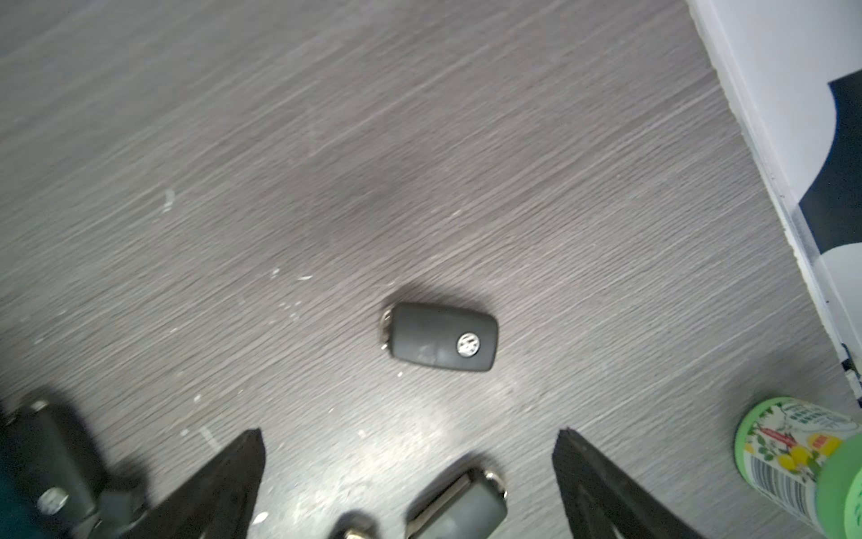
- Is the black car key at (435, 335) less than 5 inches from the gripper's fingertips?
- yes
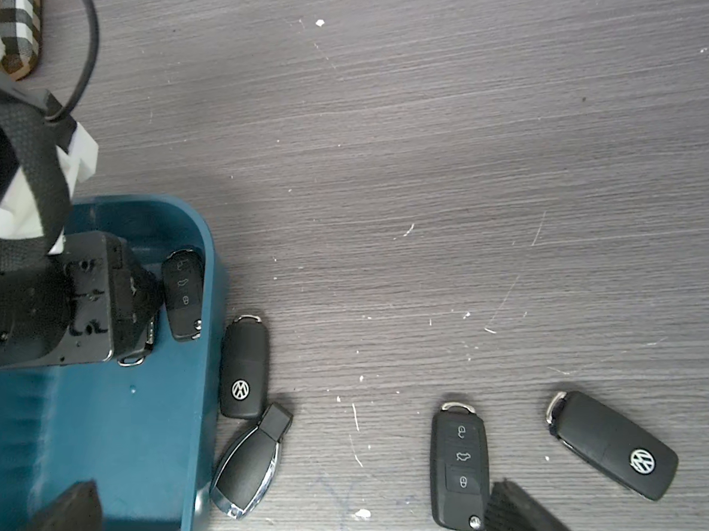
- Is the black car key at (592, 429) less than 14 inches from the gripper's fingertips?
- yes
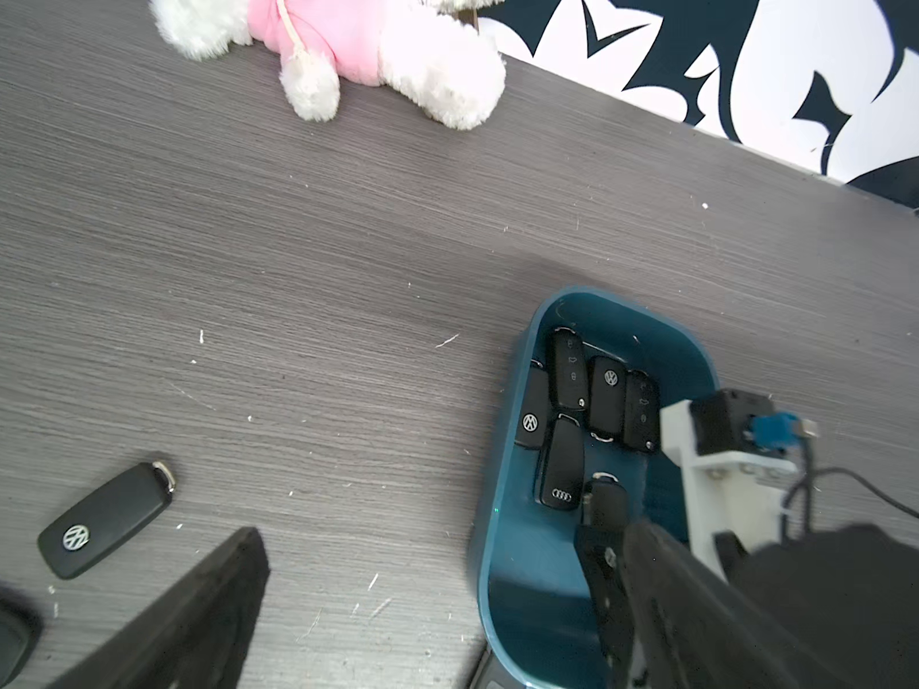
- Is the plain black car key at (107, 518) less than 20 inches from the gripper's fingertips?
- yes
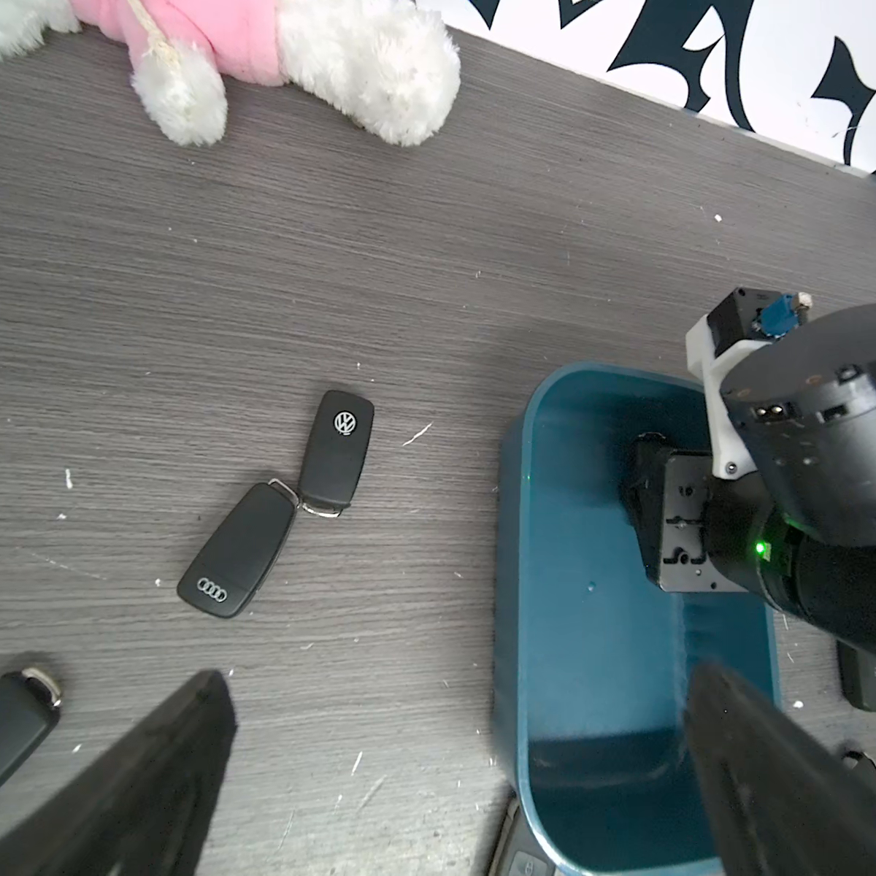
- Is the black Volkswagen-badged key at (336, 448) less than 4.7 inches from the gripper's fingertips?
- no
